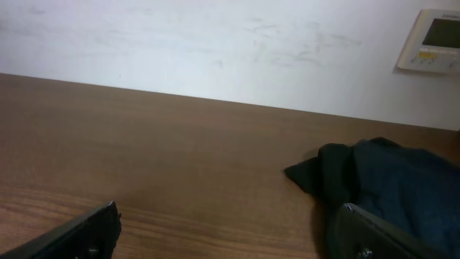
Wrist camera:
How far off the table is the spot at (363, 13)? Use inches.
9.5 inches
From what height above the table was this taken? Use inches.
9.7 inches
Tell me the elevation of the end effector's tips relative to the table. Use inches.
6.7 inches
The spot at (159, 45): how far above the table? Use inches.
4.9 inches
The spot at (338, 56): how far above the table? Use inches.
5.8 inches
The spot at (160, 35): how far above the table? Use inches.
5.9 inches
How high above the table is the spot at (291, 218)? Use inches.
0.0 inches
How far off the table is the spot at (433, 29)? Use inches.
8.9 inches
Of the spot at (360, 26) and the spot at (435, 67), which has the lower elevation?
The spot at (435, 67)
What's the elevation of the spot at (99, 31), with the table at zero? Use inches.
5.6 inches
